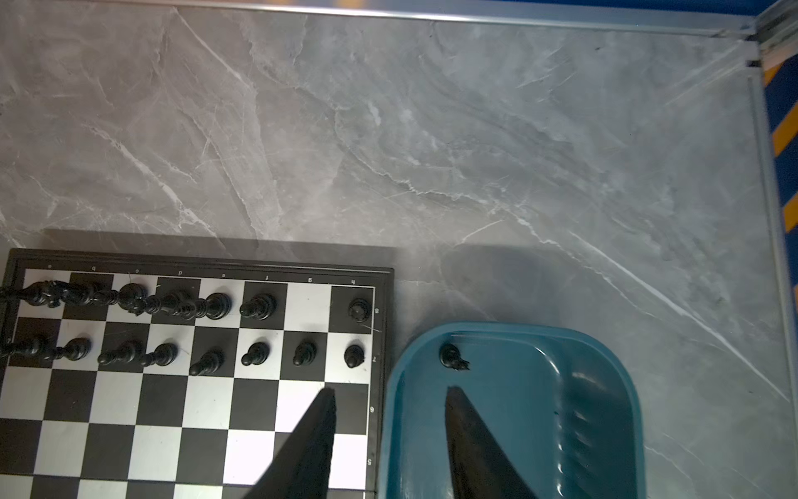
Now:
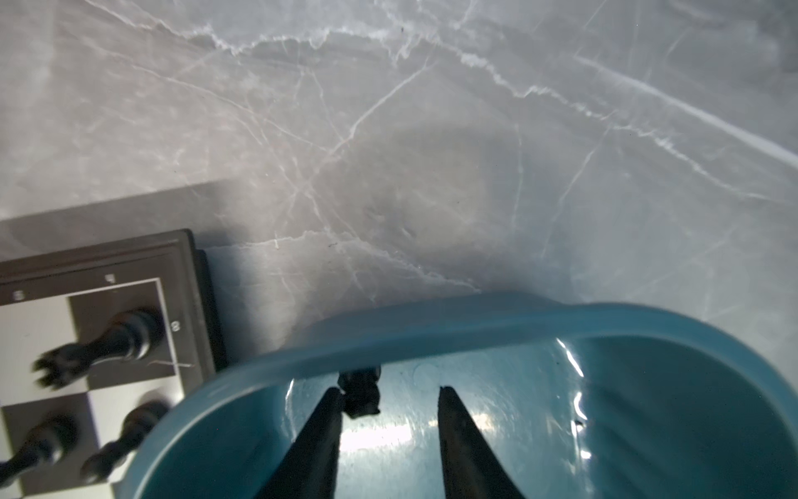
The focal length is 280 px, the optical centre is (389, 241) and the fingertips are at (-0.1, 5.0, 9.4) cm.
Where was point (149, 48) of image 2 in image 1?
[379, 183]
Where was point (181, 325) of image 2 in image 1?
[380, 311]
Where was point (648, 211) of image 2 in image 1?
[598, 310]
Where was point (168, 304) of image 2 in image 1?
[376, 300]
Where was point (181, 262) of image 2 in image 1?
[387, 282]
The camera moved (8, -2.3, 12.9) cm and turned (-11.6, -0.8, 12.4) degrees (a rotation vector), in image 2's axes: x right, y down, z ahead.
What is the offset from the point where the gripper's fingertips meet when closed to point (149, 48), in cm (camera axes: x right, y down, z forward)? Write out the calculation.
Match in image 1: (379, 183)
Lens distortion: small
Without the rotation = (379, 183) rotated by (11.6, 0.8, -12.4) degrees = (363, 124)
Disparity in x = 363 - 149 = 214 px
Pixels from centre = 363 - 389 = -26 px
Depth = (focal length × move right - pixels from centre × move ahead) / disparity = (280 × 8 - (-26) × 12.9) / 214 = (2240 - (-335.4)) / 214 = 2575.4 / 214 = 12.0 cm
Right of the camera ≈ -10.3 cm
Down from the camera ≈ -7.7 cm
Offset = (right, down, depth) - fingertips = (-10.3, -7.7, 12.0) - (-0.1, 5.0, 9.4) = (-10.2, -12.7, 2.6) cm
Would the fingertips close on that exact spot? no
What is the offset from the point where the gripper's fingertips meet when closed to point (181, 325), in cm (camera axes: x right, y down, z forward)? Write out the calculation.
Match in image 1: (380, 311)
Lens distortion: small
Without the rotation = (380, 311) rotated by (11.6, 0.8, -12.4) degrees = (393, 253)
Disparity in x = 393 - 181 = 212 px
Pixels from centre = 393 - 389 = 4 px
Depth = (focal length × move right - pixels from centre × move ahead) / disparity = (280 × 8 - 4 × 12.9) / 212 = (2240 - 51.6) / 212 = 2188.4 / 212 = 10.3 cm
Right of the camera ≈ -7.6 cm
Down from the camera ≈ 2.9 cm
Offset = (right, down, depth) - fingertips = (-7.6, 2.9, 10.3) - (-0.1, 5.0, 9.4) = (-7.5, -2.1, 0.9) cm
Would the fingertips close on that exact spot? no
